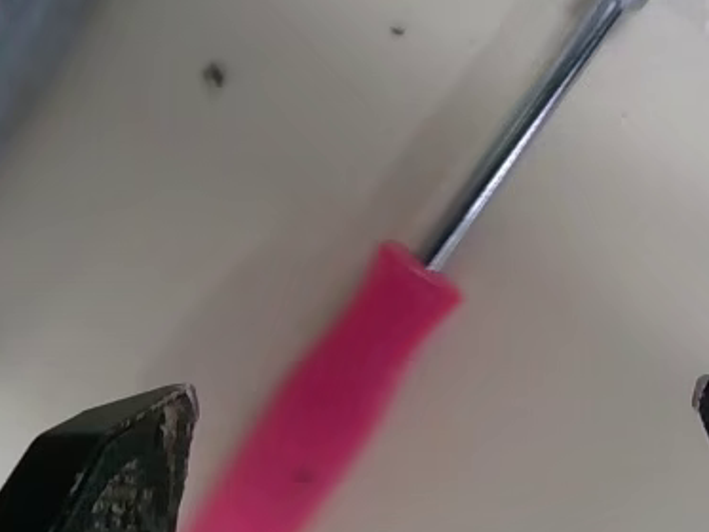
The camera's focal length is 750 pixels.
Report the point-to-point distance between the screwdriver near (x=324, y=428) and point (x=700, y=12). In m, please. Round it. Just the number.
0.09
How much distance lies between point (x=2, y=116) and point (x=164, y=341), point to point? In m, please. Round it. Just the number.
0.05
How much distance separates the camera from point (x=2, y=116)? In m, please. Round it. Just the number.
0.13
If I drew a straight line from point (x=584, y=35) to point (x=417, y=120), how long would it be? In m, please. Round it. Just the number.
0.03
